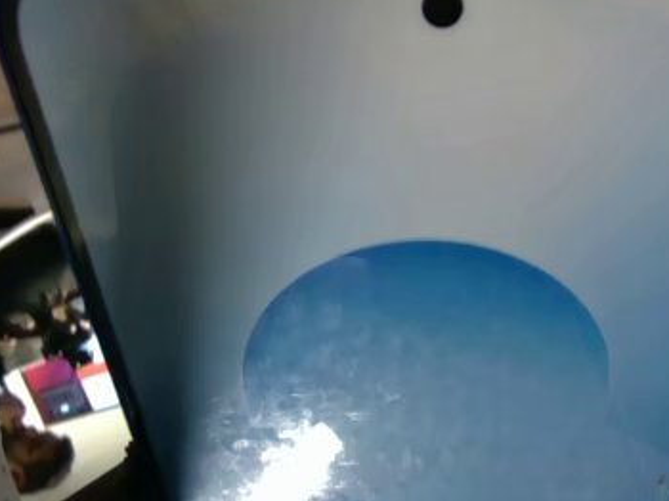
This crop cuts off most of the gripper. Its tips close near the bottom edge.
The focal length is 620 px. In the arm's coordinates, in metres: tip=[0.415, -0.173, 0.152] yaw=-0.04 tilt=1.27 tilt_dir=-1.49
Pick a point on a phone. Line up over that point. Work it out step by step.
Phone: pixel (434, 159)
Going straight down, the gripper lands at: (418, 486)
Gap right in the picture ≈ 0.019 m
Gap up in the picture ≈ 0.024 m
Picture right, in the arm's axes = (cos(yaw), sin(yaw)) = (cos(-0.04), sin(-0.04)) = (0.999, -0.040)
Picture up, in the arm's axes = (-sin(yaw), cos(yaw)) = (0.040, 0.999)
Move = gap right × picture right + gap up × picture up = 0.019 × (0.999, -0.040) + 0.024 × (0.040, 0.999) = (0.020, 0.023) m
Goal = tip + move = (0.415, -0.173) + (0.020, 0.023) = (0.435, -0.150) m
Distance to move = √(0.020² + 0.023²) = 0.030 m
Lined up before moving (within 0.02 m)? 0.030 ≥ 0.02, so no
